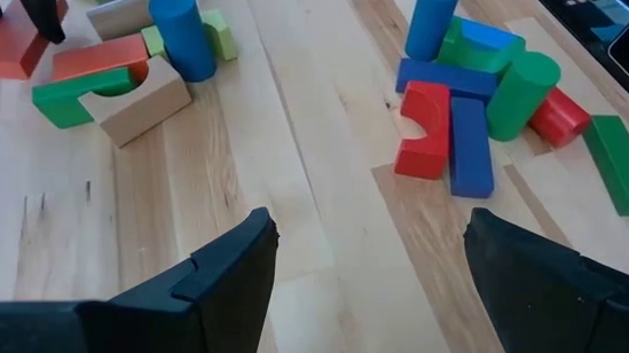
### Suppose the green cylinder seen at <532, 76> stays put and the orange block seen at <5, 57> is blown away from it. Would the orange block seen at <5, 57> drift to the right in the photo?
no

### Turned a quarter turn counterclockwise, would the red block seen at <422, 155> sit above the green cylinder seen at <532, 76> in the picture?
no

### To slide the red block seen at <422, 155> until it touches the orange block seen at <5, 57>, which way, right or left, must the red block seen at <422, 155> be pushed as seen in the image?
left

### Reading the photo row by row from the top, which of the orange block seen at <5, 57> or the red block seen at <422, 155> would you reach first?
the orange block

### If paint floods the photo upward from the bottom, does the red block seen at <422, 155> stay clear of it longer than the green cylinder seen at <532, 76>?
no

